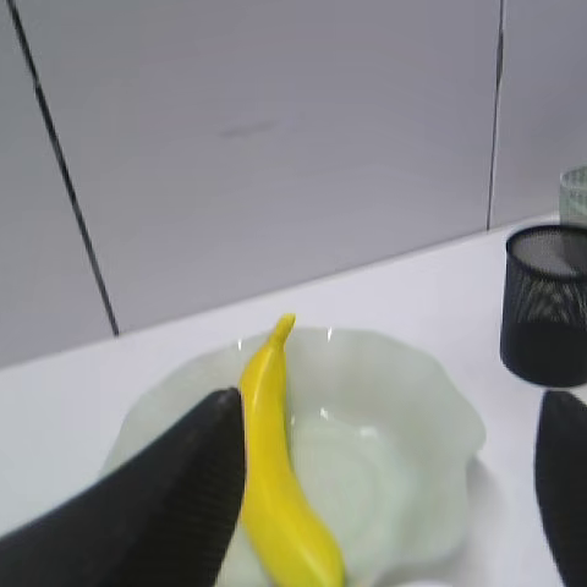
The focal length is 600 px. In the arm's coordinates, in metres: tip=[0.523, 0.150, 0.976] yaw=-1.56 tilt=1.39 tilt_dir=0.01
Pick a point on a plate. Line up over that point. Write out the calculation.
Plate: at (435, 417)
Going straight down, the gripper lands: below the image
Offset right in the image ≈ 0.033 m
Offset up in the image ≈ 0.186 m
Image right, in the arm's axes = (cos(yaw), sin(yaw)) = (cos(-1.56), sin(-1.56)) = (0.011, -1.000)
Image up, in the arm's axes = (-sin(yaw), cos(yaw)) = (1.000, 0.011)
Move = offset right · image right + offset up · image up = 0.033 · (0.011, -1.000) + 0.186 · (1.000, 0.011) = (0.186, -0.031) m
Goal = tip + move = (0.523, 0.150) + (0.186, -0.031) = (0.709, 0.119) m
Distance to move = √(0.186² + (-0.031)²) = 0.189 m
Lined up before the move (within 0.02 m)? 0.189 ≥ 0.02, so no
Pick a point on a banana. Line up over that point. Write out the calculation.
Banana: at (278, 478)
Going straight down, the gripper lands: below the image
Offset right in the image ≈ -0.058 m
Offset up in the image ≈ 0.142 m
Image right, in the arm's axes = (cos(yaw), sin(yaw)) = (cos(-1.56), sin(-1.56)) = (0.011, -1.000)
Image up, in the arm's axes = (-sin(yaw), cos(yaw)) = (1.000, 0.011)
Move = offset right · image right + offset up · image up = -0.058 · (0.011, -1.000) + 0.142 · (1.000, 0.011) = (0.141, 0.060) m
Goal = tip + move = (0.523, 0.150) + (0.141, 0.060) = (0.664, 0.210) m
Distance to move = √(0.141² + 0.060²) = 0.153 m
Lined up before the move (within 0.02 m)? 0.153 ≥ 0.02, so no
